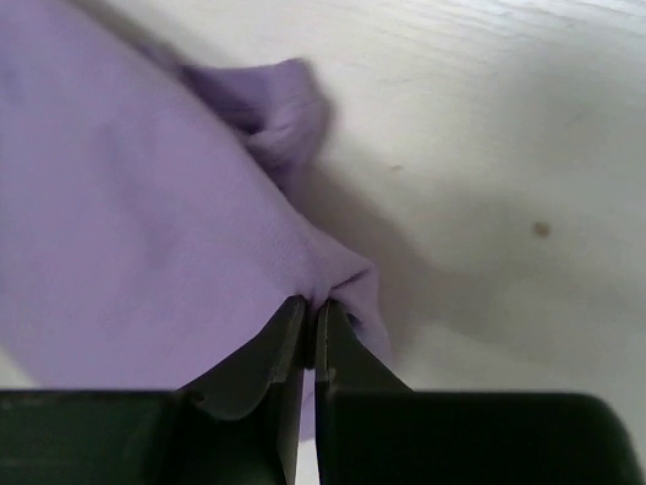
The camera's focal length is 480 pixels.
(1) Depth-wise, which is further back, pixel <266, 401> or pixel <329, 4>?
Solution: Pixel <329, 4> is farther.
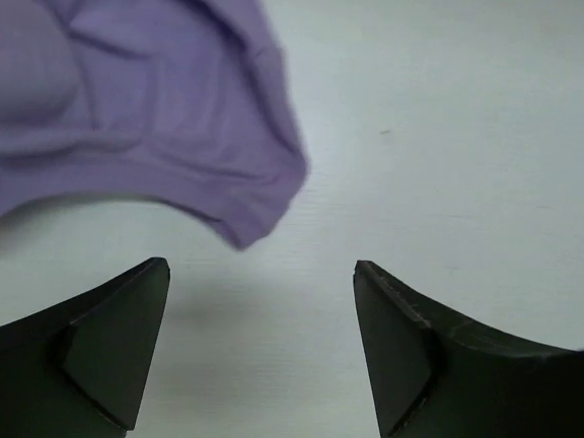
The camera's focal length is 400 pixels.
(2) Depth-wise, which is further back, pixel <6, 247> or pixel <412, 365>?
Solution: Pixel <6, 247> is farther.
